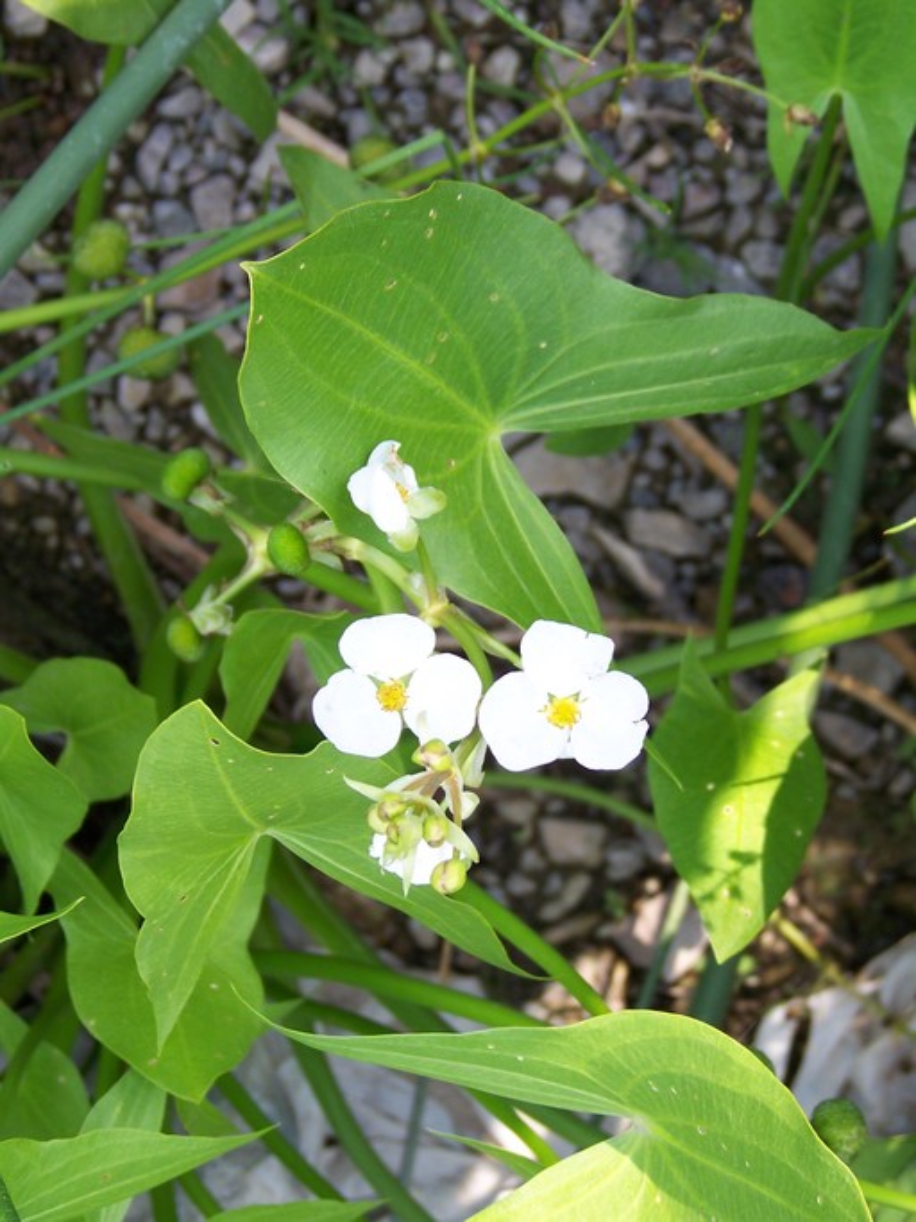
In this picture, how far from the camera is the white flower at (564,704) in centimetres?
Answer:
42.1
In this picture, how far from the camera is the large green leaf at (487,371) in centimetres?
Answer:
45.5
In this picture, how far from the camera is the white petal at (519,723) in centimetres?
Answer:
41.8
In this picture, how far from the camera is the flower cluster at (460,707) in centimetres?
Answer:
41.5
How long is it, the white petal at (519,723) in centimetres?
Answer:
1.8
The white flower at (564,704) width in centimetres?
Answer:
3.2
